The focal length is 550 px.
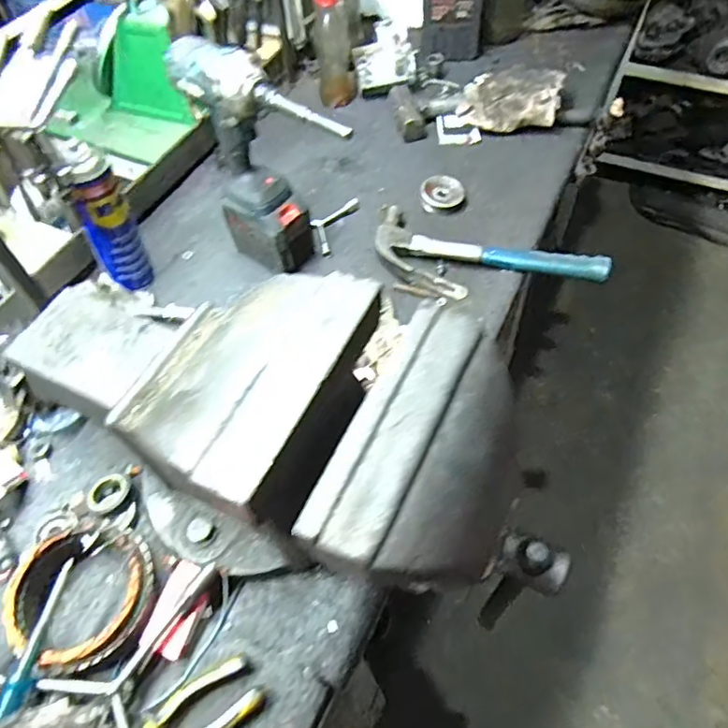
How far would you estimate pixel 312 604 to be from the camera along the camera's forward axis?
542 millimetres

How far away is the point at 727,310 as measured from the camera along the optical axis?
62.62 inches

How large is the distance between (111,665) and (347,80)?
0.895m

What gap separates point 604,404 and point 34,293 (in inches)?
52.96

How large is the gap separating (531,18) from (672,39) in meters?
0.582

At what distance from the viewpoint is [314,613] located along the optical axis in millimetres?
538

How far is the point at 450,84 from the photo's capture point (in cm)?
95.7

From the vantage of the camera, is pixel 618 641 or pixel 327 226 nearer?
pixel 327 226

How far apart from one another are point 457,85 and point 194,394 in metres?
0.800

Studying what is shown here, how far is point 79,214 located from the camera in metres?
0.637

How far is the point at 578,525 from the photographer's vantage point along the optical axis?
1.264 meters

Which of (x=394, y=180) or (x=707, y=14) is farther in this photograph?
(x=707, y=14)

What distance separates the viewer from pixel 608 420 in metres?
1.476

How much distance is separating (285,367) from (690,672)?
1.201 m

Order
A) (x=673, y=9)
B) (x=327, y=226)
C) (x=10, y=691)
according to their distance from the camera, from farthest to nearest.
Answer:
(x=673, y=9) → (x=327, y=226) → (x=10, y=691)

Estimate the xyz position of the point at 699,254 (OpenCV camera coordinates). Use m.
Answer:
(0.996, -0.324, 1.626)

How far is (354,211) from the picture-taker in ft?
2.766

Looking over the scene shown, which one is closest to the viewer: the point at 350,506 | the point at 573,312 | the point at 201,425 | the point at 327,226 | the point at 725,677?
the point at 350,506

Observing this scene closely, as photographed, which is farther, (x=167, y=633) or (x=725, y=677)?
(x=725, y=677)

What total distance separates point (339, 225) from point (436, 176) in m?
0.171

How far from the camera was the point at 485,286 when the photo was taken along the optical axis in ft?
2.506

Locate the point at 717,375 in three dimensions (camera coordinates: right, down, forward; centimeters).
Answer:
(96.9, 3.2, 150.3)

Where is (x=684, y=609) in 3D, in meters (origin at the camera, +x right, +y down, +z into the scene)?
(0.690, 0.529, 1.180)
